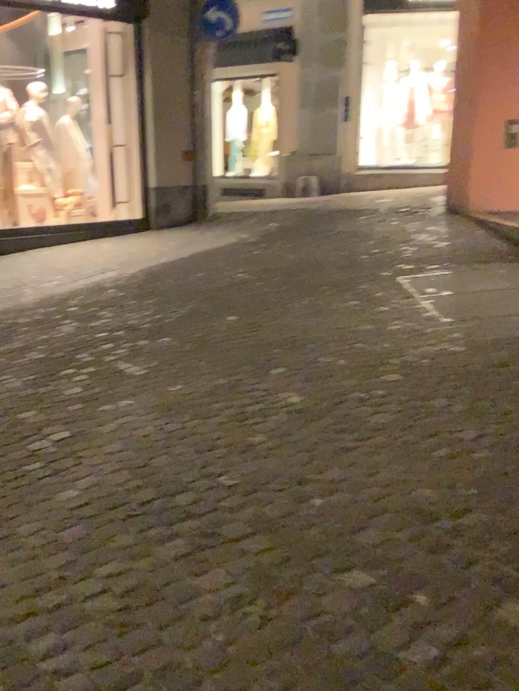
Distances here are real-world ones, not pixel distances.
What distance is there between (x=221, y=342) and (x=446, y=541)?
8.55 ft

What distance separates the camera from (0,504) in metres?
2.91

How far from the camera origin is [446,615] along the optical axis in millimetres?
2047

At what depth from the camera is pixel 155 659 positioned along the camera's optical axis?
6.46 feet

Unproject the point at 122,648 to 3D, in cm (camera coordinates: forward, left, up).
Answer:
(202, 36, -80)

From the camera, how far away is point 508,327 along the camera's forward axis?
460 centimetres

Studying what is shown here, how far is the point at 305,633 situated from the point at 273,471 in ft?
3.28

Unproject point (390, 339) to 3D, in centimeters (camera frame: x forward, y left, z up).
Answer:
(455, -76, 4)

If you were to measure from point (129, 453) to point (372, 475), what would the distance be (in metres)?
1.05

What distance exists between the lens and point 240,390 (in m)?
3.92

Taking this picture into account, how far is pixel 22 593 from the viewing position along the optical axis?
2.31 meters

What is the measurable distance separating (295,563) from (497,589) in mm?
585

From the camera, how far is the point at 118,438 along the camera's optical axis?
345 centimetres

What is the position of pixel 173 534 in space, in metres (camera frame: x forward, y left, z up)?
(2.59, 0.29, -0.63)

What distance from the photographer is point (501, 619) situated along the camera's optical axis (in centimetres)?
201

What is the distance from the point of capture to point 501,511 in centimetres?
254
